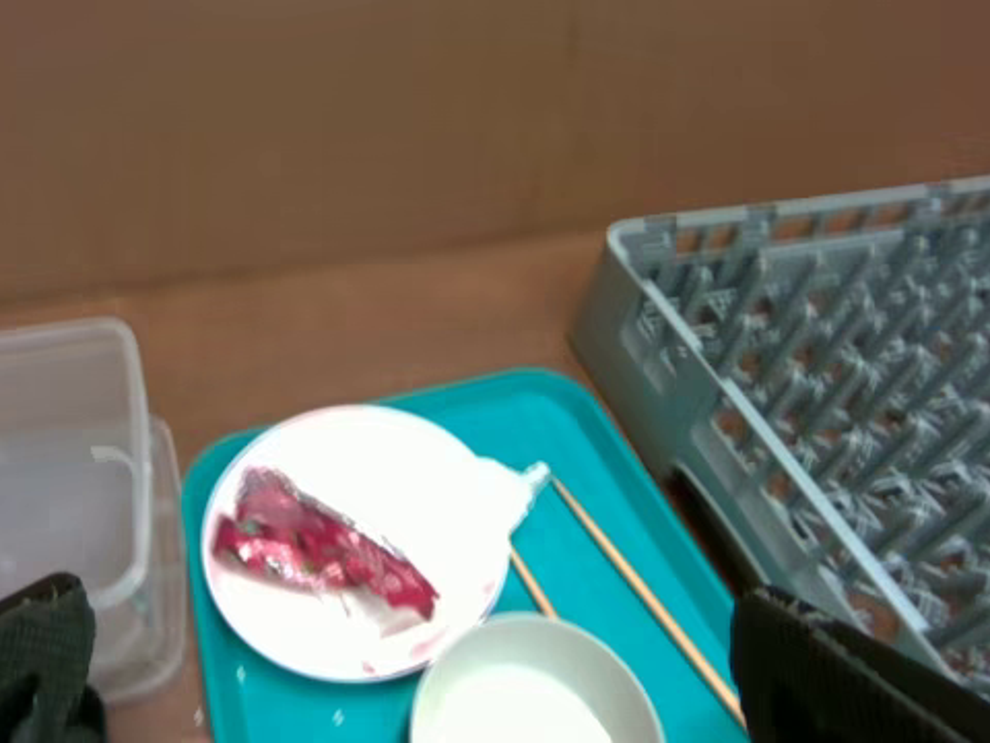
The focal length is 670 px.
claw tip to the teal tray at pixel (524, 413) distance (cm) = 42.0
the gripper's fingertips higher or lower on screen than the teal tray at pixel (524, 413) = lower
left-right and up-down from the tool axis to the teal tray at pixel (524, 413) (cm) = 8.2 to the right, 17.8 down
